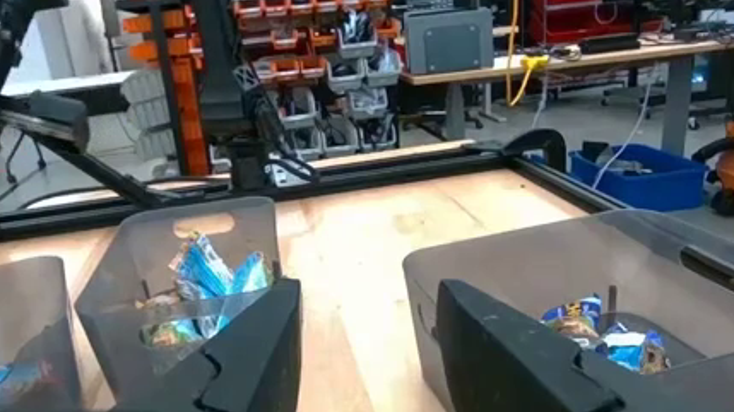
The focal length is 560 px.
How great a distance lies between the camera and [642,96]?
3.885m

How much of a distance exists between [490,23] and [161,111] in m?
1.622

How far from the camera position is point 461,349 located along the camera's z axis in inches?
3.63

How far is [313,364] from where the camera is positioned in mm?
404

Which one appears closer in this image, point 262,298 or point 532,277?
point 262,298

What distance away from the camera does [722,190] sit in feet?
8.694

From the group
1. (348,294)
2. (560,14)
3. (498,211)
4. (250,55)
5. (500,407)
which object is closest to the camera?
(500,407)

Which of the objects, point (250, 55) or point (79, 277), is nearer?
point (79, 277)

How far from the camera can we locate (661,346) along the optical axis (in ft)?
1.209

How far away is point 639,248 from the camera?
1.362 feet

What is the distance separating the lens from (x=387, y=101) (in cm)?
243.9

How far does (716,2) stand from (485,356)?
14.131ft

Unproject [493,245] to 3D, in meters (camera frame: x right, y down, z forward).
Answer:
(0.086, 0.027, 0.391)

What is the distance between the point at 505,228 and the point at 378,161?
10.98 inches

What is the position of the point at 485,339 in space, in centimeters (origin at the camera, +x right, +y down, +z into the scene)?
(1.7, 1.9, 8.2)

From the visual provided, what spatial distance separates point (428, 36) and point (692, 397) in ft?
7.117

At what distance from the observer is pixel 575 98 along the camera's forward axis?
13.411ft

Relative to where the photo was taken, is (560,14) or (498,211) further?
(560,14)

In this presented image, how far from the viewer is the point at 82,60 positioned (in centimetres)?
406.6

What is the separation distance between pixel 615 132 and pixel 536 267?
338.6cm

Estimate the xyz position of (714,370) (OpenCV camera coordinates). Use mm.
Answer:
(175, 83, 295)

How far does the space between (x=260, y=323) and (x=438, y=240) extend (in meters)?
0.522

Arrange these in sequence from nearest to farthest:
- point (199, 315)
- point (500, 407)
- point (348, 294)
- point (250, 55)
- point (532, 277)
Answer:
point (500, 407) → point (199, 315) → point (532, 277) → point (348, 294) → point (250, 55)
